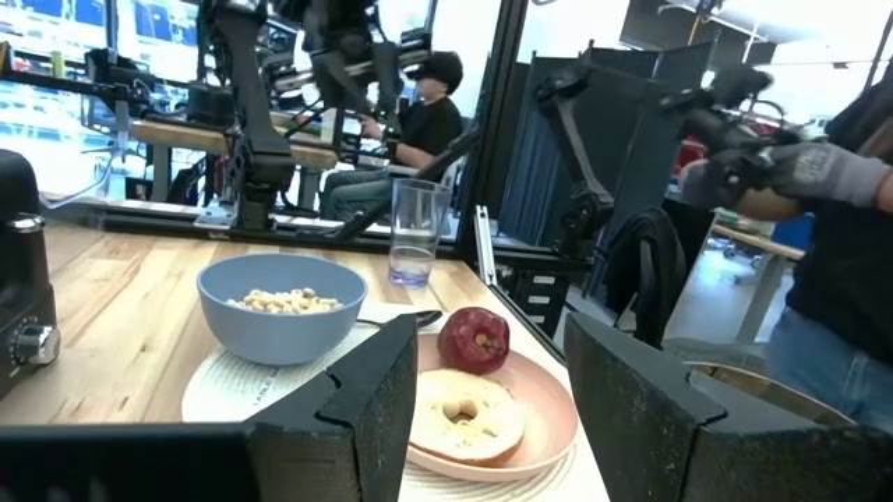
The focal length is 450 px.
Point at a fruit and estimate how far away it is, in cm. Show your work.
Pixel: (472, 339)
Edge pixels: (441, 330), (508, 349)
Size in pixels = √((508 − 441)² + (349 − 330)²) = 70 px
Physical size ≈ 6.4 cm
Distance = focal length × physical size / size in pixels = 450 × 6.4 / 70 = 41.1 cm
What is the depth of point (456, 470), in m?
0.303
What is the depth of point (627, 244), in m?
1.256
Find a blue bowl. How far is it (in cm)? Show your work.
Pixel: (274, 339)
Edge pixels: (203, 309), (359, 309)
Size in pixels = 359 − 203 = 156 px
Physical size ≈ 13.0 cm
Distance = focal length × physical size / size in pixels = 450 × 13.0 / 156 = 37.5 cm
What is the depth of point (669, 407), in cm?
6.4
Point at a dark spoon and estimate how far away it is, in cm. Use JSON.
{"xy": [433, 315], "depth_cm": 56.8}
